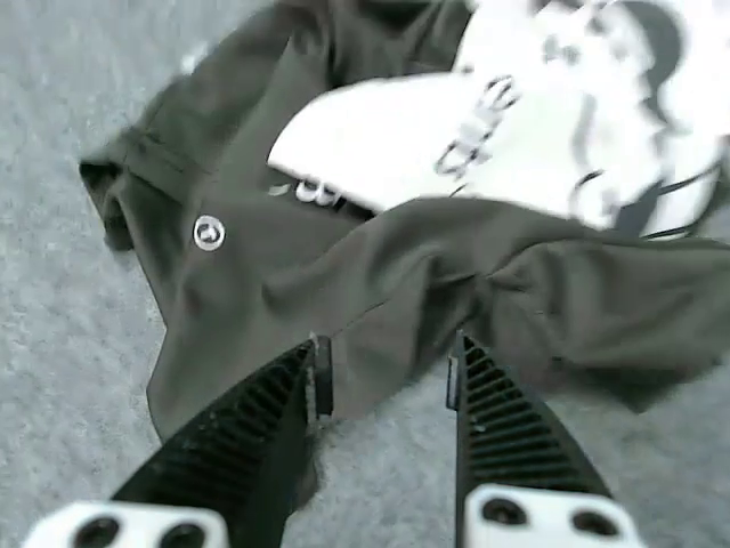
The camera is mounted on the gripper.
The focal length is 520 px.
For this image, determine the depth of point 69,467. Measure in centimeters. 23.7 cm
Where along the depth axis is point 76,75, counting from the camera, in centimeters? 26.2 cm
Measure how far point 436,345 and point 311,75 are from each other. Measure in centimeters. 13.9 cm
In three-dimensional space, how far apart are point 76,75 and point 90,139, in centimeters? 3.4 cm
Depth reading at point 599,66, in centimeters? 23.1 cm
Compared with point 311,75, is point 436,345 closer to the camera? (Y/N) Y
